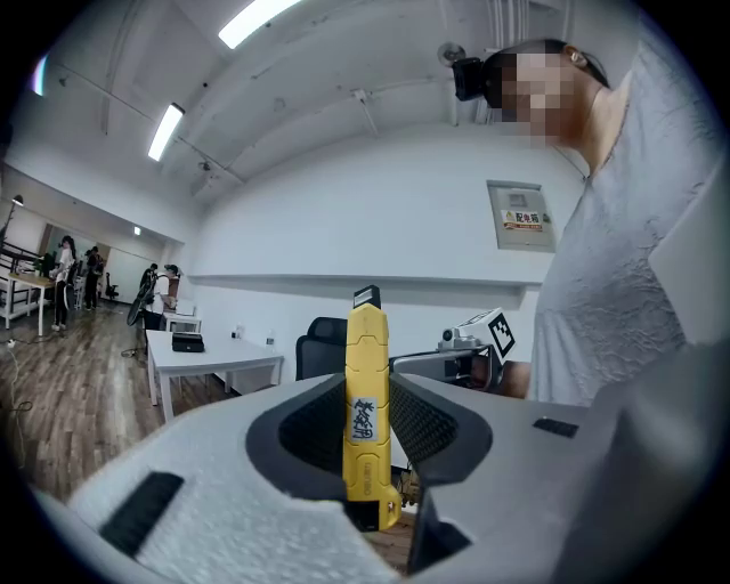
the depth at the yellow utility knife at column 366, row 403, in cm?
9.4 centimeters
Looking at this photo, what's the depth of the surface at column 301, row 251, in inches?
54.8 inches
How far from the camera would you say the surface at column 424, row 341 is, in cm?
106.5 centimeters
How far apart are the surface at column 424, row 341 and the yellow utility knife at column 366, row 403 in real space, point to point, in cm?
107.7 centimeters
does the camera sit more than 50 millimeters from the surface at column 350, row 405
yep
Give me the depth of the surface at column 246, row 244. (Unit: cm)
174.1 centimeters
